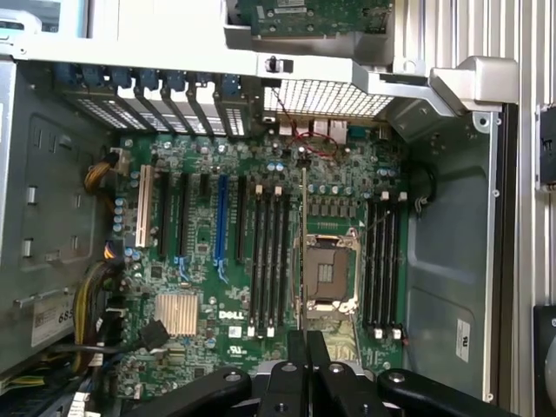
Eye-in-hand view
The distance between the camera and the spot at pixel (277, 278) comes out to 37.4 cm.
The segment joining the spot at pixel (262, 89) and the CPU socket @ (330, 274) has a length of 20.6 cm.
Straight-line distance, the spot at pixel (226, 303) to the spot at pixel (464, 317): 22.9 cm.
Of the spot at pixel (70, 211) and the CPU socket @ (330, 274), the camera is farther from the CPU socket @ (330, 274).
The distance from the camera to the spot at pixel (103, 201) is 35.6 cm.
Seen from the camera, the spot at pixel (226, 303) lies at a depth of 37.1 cm.
The distance between the lens and the spot at pixel (464, 317) is 27.2 cm.
